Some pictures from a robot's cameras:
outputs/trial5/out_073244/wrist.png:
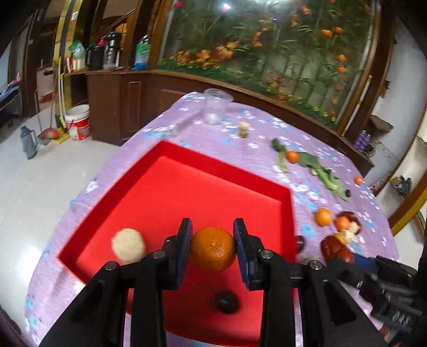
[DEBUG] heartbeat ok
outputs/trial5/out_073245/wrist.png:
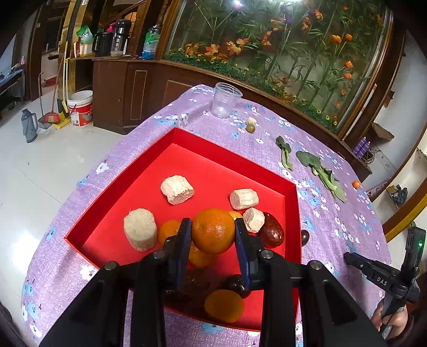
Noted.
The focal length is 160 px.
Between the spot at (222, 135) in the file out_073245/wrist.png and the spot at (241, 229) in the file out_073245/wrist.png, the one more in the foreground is the spot at (241, 229) in the file out_073245/wrist.png.
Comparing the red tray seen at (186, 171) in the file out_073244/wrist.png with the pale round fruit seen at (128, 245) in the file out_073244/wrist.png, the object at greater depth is the red tray.
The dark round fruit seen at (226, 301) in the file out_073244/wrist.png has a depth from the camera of twelve centimetres.
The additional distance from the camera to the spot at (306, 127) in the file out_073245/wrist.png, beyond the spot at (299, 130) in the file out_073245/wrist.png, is sixty-one centimetres.
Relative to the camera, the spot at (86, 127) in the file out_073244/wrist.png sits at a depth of one hundred twenty-four centimetres.
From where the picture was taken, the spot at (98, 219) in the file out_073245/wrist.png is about fourteen centimetres away.
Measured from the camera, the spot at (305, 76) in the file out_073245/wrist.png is one hundred two centimetres away.
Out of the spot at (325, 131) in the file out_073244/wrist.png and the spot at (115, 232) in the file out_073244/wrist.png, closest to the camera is the spot at (115, 232) in the file out_073244/wrist.png.
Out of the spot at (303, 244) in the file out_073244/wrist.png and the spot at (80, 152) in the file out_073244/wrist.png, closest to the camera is the spot at (303, 244) in the file out_073244/wrist.png.
